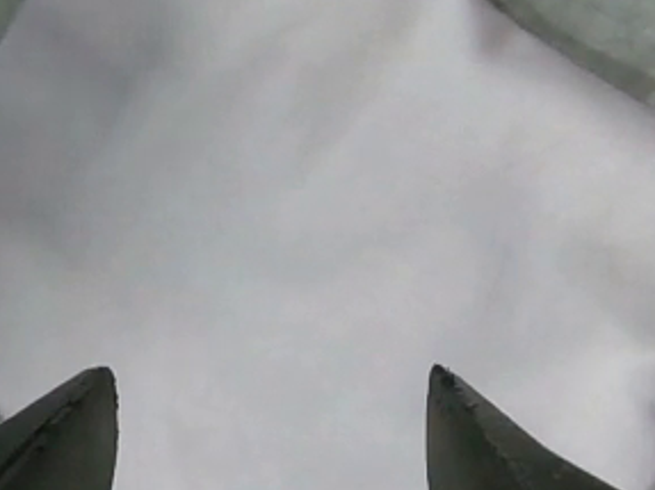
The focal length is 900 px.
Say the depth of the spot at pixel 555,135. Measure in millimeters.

209 mm

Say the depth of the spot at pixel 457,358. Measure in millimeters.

227 mm

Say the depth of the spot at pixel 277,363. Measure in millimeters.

258 mm

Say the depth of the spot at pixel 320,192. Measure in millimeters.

252 mm

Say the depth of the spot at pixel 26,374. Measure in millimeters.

315 mm

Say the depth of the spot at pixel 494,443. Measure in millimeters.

106 mm

